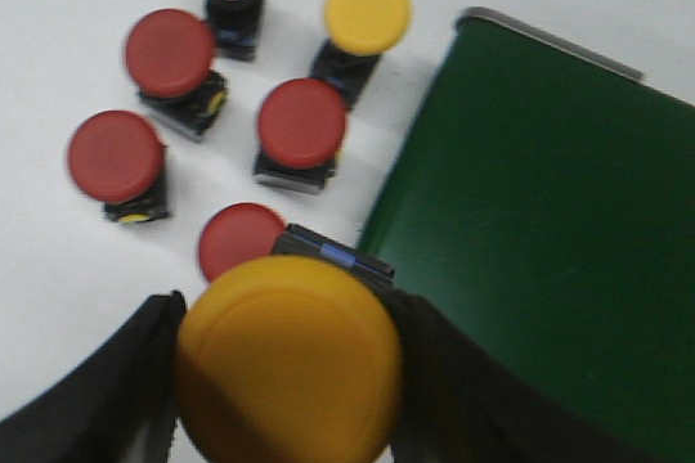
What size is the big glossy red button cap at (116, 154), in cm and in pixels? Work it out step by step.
Real size ≈ 3.7 cm
Edges: (82, 190), (148, 123)
Size in pixels = √((148 − 82)² + (190 − 123)²) = 94 px
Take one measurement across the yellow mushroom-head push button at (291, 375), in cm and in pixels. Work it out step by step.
Real size ≈ 3.8 cm
Edges: (175, 375), (400, 375)
Size in pixels = 400 − 175 = 225 px
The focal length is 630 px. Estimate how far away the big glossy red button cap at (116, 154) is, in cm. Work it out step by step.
Distance = focal length × real size ÷ size in pixels = 630 × 3.7 ÷ 94 = 24.8 cm
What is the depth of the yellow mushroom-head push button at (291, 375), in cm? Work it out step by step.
Distance = focal length × real size ÷ size in pixels = 630 × 3.8 ÷ 225 = 10.6 cm
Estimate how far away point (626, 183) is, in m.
0.26
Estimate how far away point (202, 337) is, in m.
0.10
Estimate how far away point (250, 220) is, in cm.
25.0
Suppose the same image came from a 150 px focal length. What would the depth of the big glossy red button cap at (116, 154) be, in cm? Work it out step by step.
Distance = focal length × real size ÷ size in pixels = 150 × 3.7 ÷ 94 = 5.9 cm
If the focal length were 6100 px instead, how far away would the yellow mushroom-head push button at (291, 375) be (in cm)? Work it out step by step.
Distance = focal length × real size ÷ size in pixels = 6100 × 3.8 ÷ 225 = 103.0 cm
